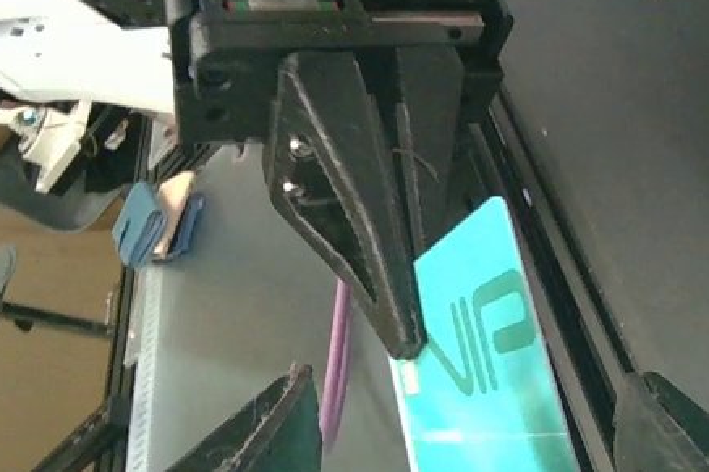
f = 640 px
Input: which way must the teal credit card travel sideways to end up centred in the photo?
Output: Left.
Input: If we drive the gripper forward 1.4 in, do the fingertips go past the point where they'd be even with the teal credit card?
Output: Yes.
